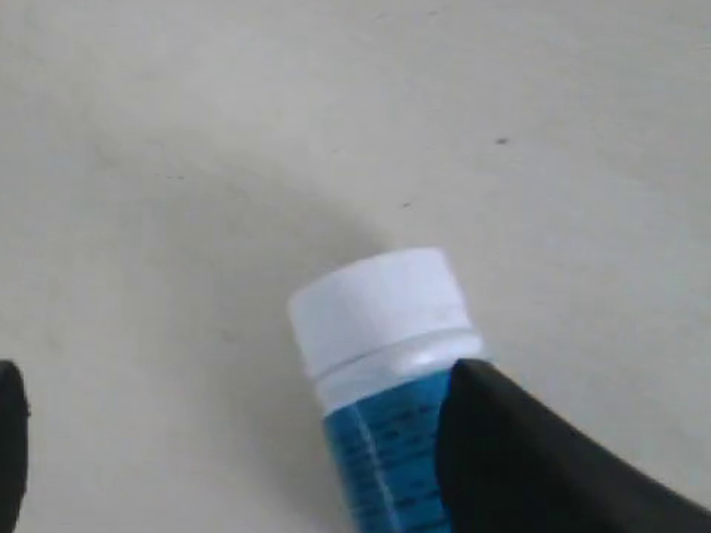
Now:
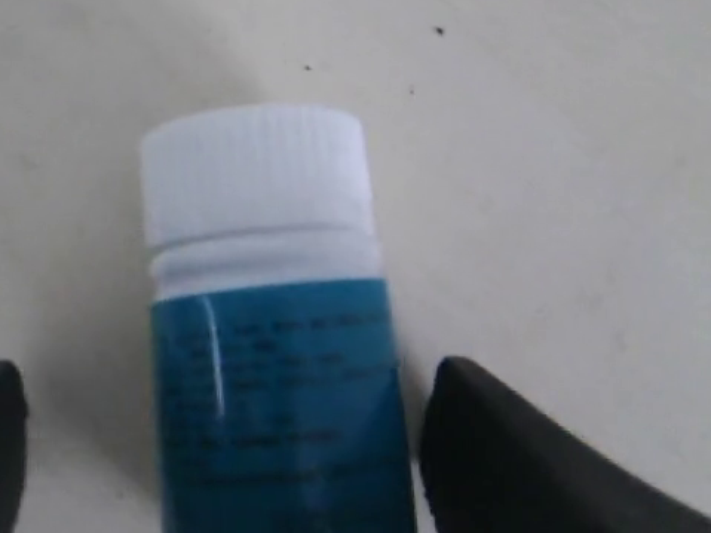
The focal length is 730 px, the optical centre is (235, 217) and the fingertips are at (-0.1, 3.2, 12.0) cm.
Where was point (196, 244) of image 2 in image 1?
[340, 369]
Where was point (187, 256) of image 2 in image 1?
[336, 379]
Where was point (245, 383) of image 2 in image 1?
[385, 463]
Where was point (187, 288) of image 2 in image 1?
[342, 402]
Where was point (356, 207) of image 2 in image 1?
[445, 312]
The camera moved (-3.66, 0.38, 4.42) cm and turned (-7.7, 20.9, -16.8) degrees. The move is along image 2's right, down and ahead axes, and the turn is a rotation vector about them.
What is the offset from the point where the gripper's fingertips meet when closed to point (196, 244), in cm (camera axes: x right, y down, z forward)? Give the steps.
In image 1: (340, 369)
Lens distortion: small
With the camera's turn undone = (340, 369) rotated by (7.7, -20.9, 16.8) degrees = (39, 256)
Shift in x = 39 − 196 = -157 px
Pixels from centre = 39 − 235 = -196 px
Depth = (focal length × move right − pixels from centre × move ahead) / shift = (730 × (-3.66) − (-196) × 4.42) / (-157) = (-2671.8 − (-866.32)) / (-157) = -1805.48 / (-157) = 11.5 cm
Right of the camera = (x − centre x) × depth / focal length = (196 − 235) × 11.5 / 730 = -0.6 cm
Down from the camera = (y − centre y) × depth / focal length = (244 − 217) × 11.5 / 730 = 0.4 cm
From the fingertips = (right, down, depth) − fingertips = (-0.6, 0.4, 11.5) − (-0.1, 3.2, 12.0) = (-0.5, -2.8, -0.5) cm
Between the fingers? no
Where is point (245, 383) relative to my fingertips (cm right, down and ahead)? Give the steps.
In image 1: (385, 463)
Lens distortion: small
With the camera's turn undone = (385, 463) rotated by (7.7, -20.9, 16.8) degrees = (57, 353)
Shift in x = 57 − 245 = -188 px
Pixels from centre = 57 − 235 = -178 px
Depth = (focal length × move right − pixels from centre × move ahead) / shift = (730 × (-3.66) − (-178) × 4.42) / (-188) = (-2671.8 − (-786.76)) / (-188) = -1885.04 / (-188) = 10.0 cm
Right of the camera = (x − centre x) × depth / focal length = (245 − 235) × 10.0 / 730 = 0.1 cm
Down from the camera = (y − centre y) × depth / focal length = (383 − 217) × 10.0 / 730 = 2.3 cm
From the fingertips = (right, down, depth) − fingertips = (0.1, 2.3, 10.0) − (-0.1, 3.2, 12.0) = (0.2, -0.9, -2.0) cm
Between the fingers? maybe
